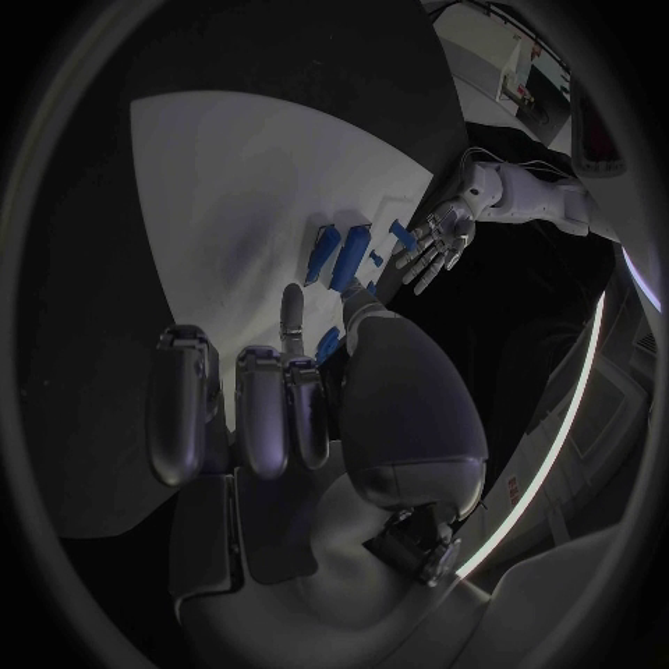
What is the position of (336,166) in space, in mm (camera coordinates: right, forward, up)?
(6, 125, 106)

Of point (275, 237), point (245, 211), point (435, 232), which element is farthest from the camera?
point (435, 232)

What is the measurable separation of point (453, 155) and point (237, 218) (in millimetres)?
474

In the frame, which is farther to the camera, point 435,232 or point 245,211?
point 435,232

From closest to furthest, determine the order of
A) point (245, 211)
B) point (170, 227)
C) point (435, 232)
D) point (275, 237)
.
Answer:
point (170, 227) < point (245, 211) < point (275, 237) < point (435, 232)

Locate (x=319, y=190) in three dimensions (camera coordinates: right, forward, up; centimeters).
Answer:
(-0.7, 13.2, 9.1)

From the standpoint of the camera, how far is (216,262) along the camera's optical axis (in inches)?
4.24

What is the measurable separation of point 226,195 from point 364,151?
0.120m

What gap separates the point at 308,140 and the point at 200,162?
6.7 centimetres

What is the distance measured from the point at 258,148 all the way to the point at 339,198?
9.2 centimetres

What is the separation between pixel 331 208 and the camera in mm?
156

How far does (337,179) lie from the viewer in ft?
0.447

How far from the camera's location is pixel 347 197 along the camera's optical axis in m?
0.159

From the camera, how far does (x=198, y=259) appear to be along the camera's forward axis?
96mm

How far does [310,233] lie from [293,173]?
0.181ft

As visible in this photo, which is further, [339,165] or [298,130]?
[339,165]

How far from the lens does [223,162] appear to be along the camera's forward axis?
0.070 metres

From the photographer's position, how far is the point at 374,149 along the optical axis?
0.138 meters

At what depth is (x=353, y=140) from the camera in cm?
11.7

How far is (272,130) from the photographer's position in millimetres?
76

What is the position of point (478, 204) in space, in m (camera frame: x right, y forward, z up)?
(0.331, 0.296, 0.229)

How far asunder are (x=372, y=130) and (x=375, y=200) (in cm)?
7.4

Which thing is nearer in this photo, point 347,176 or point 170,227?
point 170,227
